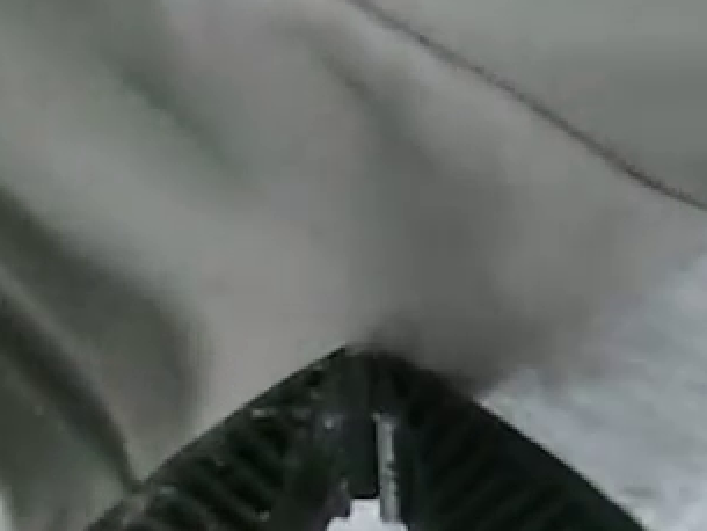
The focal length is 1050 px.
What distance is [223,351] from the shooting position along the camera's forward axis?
0.447 feet

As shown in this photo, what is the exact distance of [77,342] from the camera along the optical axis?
140 millimetres

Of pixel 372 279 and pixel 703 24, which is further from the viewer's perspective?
pixel 372 279

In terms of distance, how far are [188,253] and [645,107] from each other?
5.7 centimetres

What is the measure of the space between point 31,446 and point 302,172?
0.180 feet

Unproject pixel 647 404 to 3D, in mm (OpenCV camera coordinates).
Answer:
(37, 18, 132)

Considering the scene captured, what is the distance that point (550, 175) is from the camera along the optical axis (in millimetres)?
117

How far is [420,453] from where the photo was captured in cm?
11.5

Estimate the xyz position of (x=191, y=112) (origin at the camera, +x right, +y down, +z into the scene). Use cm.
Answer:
(-1.8, -1.7, 11.9)

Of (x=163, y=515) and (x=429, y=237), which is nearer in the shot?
(x=163, y=515)

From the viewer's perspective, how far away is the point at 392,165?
0.119 meters

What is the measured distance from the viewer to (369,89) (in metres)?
0.114

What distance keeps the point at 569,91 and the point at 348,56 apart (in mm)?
24

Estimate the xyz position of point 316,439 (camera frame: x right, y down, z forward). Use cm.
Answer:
(-0.4, 1.9, 11.7)

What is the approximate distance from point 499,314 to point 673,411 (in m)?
0.027

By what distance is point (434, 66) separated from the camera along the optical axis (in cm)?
11.3

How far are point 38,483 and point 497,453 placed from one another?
67 mm

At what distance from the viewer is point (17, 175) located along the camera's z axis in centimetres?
12.8

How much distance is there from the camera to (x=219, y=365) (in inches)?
5.42

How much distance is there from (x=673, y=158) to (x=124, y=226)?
0.213 feet
